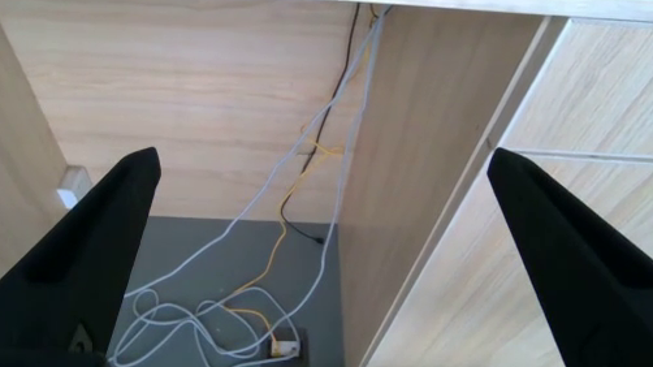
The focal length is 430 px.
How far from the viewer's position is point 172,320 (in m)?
1.110

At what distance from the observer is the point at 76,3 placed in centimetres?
80.0

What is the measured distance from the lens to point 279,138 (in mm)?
1060

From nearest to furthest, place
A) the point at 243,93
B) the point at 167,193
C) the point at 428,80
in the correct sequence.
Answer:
1. the point at 428,80
2. the point at 243,93
3. the point at 167,193

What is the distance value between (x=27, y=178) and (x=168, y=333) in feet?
1.631

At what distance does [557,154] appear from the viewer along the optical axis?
15.26 inches

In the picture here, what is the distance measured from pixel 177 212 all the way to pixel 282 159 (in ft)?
1.322

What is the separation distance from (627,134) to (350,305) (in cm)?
77.0

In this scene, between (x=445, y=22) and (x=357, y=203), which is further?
(x=357, y=203)

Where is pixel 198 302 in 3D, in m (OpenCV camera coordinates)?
(-0.339, 0.315, 1.144)

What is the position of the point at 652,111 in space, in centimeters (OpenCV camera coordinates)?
(24.8, -5.6, 35.3)

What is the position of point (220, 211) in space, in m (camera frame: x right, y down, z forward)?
(-0.313, 0.082, 1.277)

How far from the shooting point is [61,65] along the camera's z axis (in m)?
0.900

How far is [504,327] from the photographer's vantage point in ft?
2.244

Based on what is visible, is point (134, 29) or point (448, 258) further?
point (134, 29)

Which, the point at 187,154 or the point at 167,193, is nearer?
the point at 187,154

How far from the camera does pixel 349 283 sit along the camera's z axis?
3.525ft

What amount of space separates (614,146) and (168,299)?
41.69 inches

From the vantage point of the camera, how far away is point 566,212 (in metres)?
0.101

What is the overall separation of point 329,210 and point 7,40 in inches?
34.13

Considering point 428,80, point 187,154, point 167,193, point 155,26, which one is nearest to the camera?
point 428,80

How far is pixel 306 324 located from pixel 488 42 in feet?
2.943

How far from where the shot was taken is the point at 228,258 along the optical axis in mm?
1227
